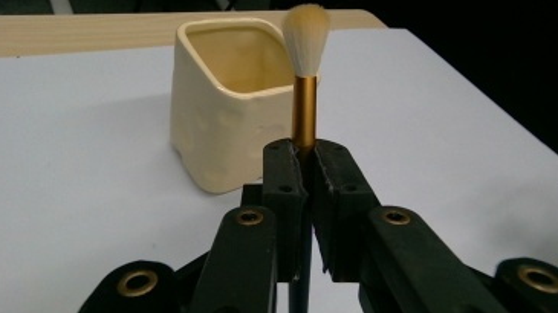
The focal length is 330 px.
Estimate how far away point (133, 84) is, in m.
0.325
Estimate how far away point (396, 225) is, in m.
0.071
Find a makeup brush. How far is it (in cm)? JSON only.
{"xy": [304, 26], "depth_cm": 9.1}
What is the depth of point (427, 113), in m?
0.452
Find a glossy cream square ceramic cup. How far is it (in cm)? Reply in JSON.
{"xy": [233, 67], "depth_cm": 27.0}
